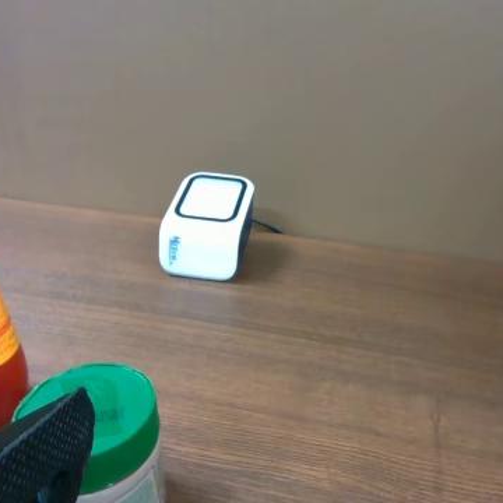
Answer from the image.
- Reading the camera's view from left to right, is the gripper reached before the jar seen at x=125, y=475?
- no
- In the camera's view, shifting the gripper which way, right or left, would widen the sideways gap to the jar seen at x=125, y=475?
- right
